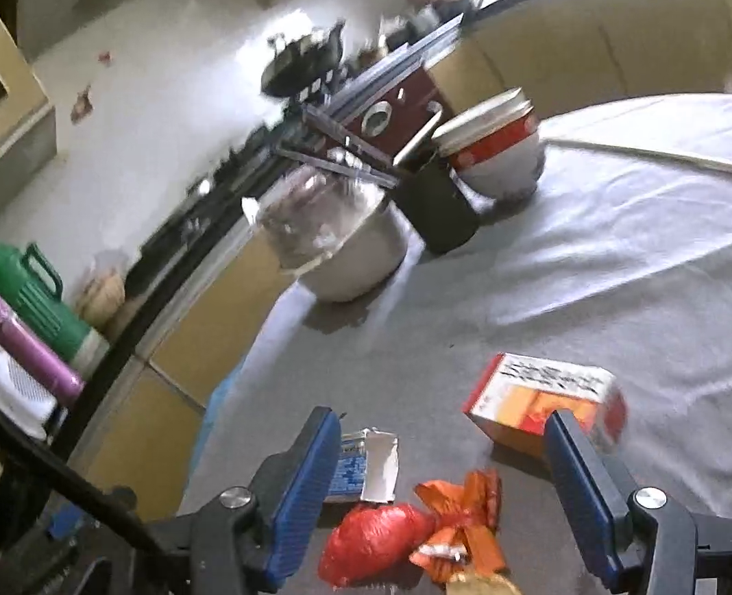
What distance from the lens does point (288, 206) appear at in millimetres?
471

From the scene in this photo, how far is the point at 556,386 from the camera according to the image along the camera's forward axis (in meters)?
0.211

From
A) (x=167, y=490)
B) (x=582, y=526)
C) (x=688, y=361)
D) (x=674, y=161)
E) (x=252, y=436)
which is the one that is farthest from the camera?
(x=167, y=490)

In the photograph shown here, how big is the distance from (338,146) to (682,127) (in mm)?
410

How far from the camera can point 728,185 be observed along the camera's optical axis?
26.0 cm

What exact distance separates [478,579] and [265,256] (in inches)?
26.68

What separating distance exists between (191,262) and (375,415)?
1.546ft

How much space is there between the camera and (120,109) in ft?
3.468

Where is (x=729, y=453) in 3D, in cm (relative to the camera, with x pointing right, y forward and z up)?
(18.8, 15.0, -8.5)

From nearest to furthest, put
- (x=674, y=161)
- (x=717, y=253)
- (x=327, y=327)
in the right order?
(x=717, y=253) → (x=674, y=161) → (x=327, y=327)

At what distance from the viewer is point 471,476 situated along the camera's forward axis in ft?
0.769

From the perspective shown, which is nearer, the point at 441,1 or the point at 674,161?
the point at 674,161

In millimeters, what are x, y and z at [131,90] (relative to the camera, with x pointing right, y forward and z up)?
(-774, 1076, 644)

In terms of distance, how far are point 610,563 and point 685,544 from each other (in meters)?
0.015

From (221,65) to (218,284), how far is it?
1.005m

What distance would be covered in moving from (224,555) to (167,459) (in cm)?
68.4

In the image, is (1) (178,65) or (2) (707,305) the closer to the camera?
(2) (707,305)

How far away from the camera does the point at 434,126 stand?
3.444 feet

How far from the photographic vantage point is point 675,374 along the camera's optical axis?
0.205 m

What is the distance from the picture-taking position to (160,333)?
0.646 metres

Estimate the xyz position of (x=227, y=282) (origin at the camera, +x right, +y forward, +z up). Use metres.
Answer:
(-0.249, 0.724, 0.026)

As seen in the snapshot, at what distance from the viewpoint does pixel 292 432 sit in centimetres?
42.3
